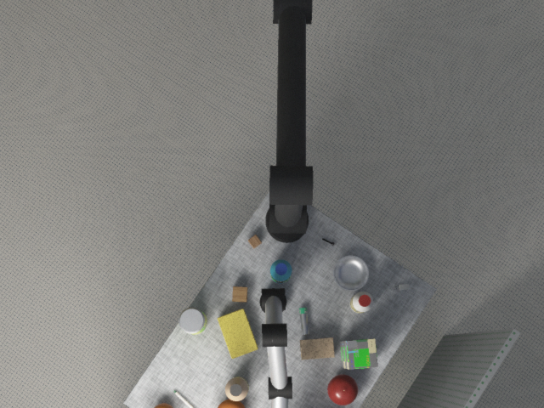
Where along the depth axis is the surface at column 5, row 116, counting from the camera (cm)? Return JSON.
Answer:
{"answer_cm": 362}
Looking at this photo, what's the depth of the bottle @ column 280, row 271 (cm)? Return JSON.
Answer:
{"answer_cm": 250}
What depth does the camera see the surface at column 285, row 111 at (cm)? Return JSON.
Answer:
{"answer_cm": 225}
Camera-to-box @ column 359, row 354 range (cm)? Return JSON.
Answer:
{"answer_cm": 238}
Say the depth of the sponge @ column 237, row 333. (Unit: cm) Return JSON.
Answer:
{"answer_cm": 257}
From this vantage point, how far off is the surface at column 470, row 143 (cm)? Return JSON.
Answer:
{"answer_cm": 361}
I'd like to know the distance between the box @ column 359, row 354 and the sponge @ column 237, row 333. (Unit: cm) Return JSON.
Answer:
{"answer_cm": 35}
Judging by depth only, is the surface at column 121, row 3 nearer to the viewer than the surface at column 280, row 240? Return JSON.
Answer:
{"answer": false}
